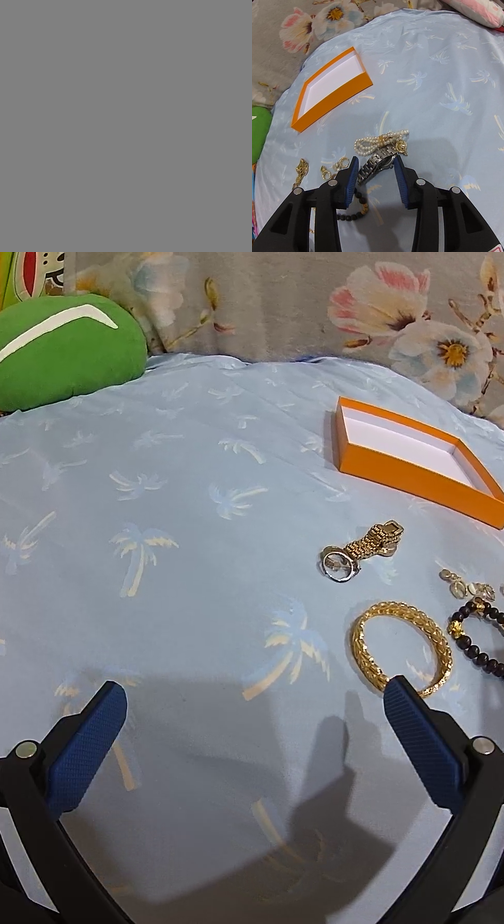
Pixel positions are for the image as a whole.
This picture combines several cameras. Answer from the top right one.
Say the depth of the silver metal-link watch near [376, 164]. Roughly 11.8 centimetres.
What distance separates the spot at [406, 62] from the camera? Roughly 20.7 centimetres from the viewpoint.
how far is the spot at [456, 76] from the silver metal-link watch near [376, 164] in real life Roughly 17.1 centimetres in a straight line.
